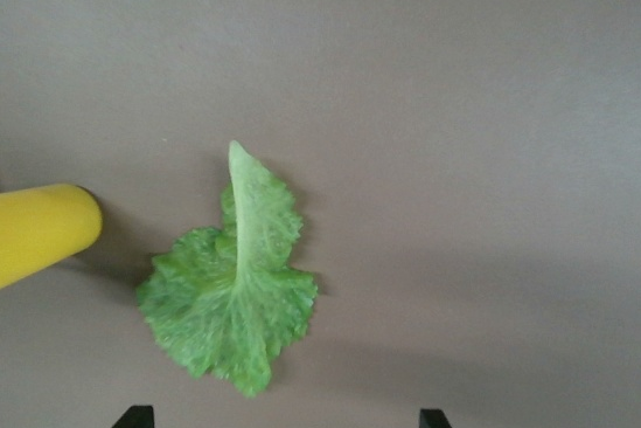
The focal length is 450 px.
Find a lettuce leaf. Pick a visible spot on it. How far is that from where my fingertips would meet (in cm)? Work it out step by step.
Where the fingertips would meet: pixel (290, 419), depth ≈ 16.4 cm
Lettuce leaf: pixel (222, 302), depth ≈ 30.2 cm
Ahead = object depth − fingertip depth = 30.2 − 16.4 = 13.8 cm
Right of the fingertips ≈ -5.5 cm
Down from the fingertips ≈ -2.8 cm
Straight-line distance = √(ahead² + right² + down²) = √(13.8² + (-5.5)² + (-2.8)²) = 15.1 cm
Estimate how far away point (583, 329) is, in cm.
31.6
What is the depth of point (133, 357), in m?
0.335
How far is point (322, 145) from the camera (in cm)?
29.3
